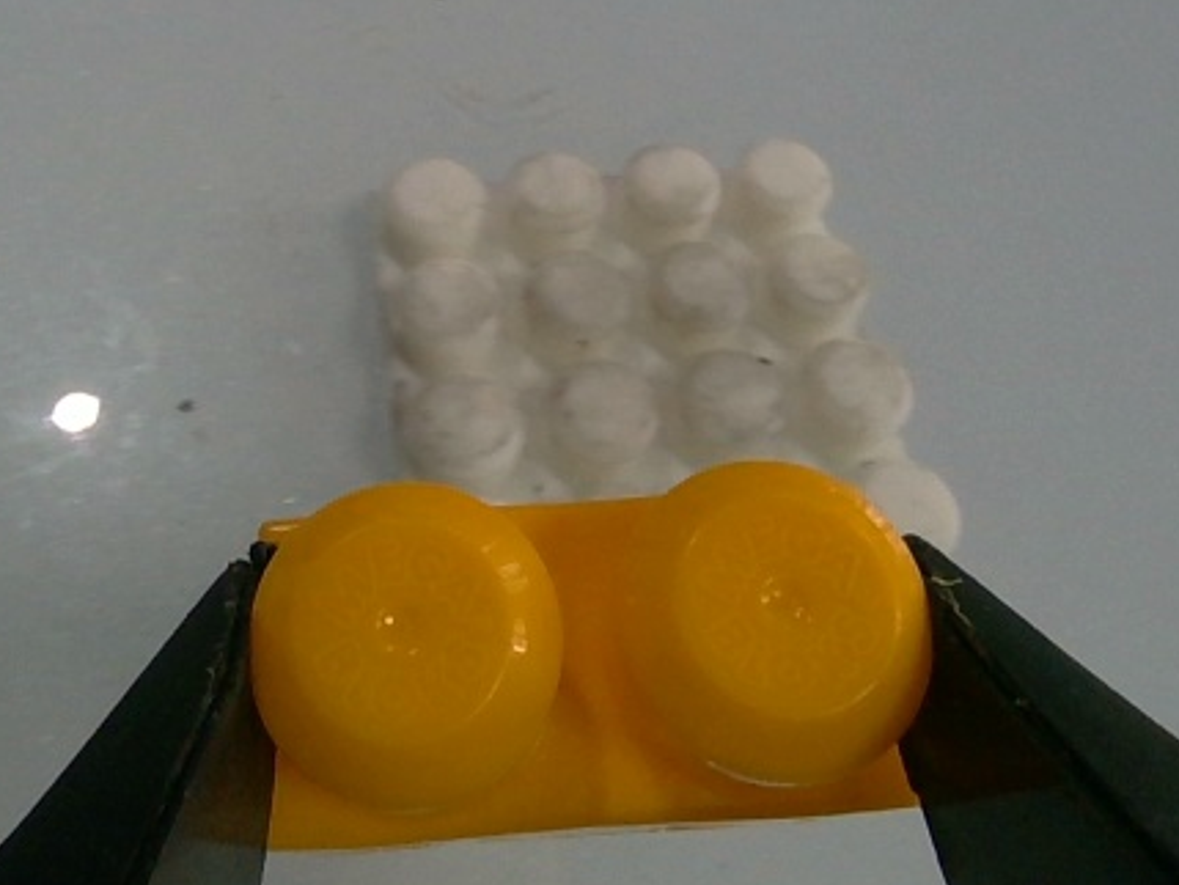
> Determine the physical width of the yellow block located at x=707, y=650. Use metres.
0.028 metres
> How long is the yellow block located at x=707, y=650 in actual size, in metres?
About 0.053 metres, I think.
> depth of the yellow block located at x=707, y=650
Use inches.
Its depth is about 3.5 inches.
